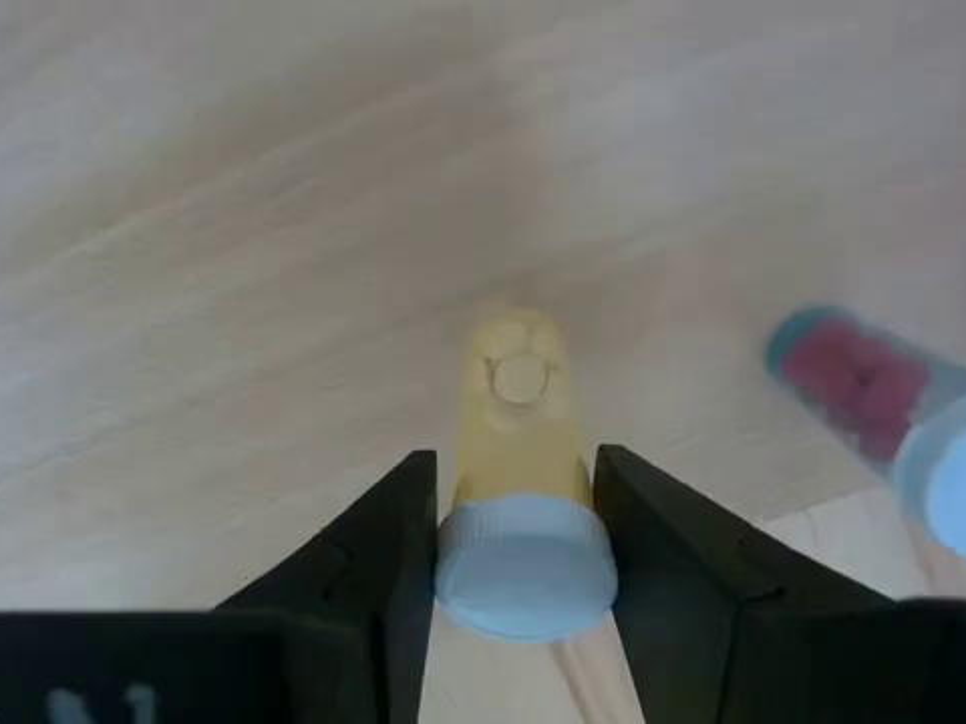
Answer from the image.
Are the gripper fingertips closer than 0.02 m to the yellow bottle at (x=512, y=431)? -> yes
